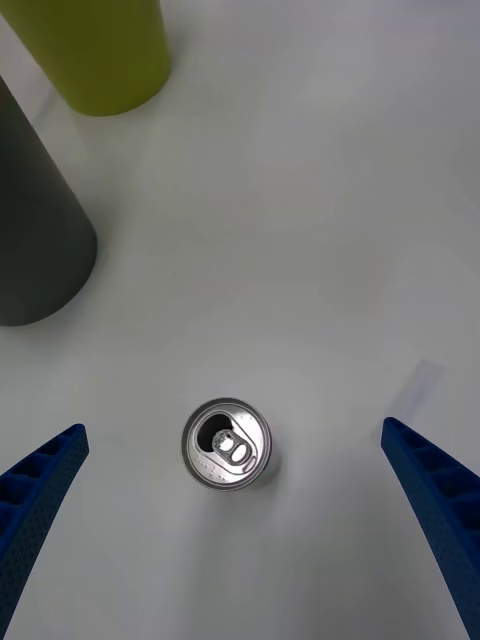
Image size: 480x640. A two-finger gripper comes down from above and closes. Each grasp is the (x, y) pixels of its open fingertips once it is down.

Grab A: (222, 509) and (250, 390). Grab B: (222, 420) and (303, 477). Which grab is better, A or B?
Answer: A

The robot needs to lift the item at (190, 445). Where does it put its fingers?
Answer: [[206, 504], [259, 395]]

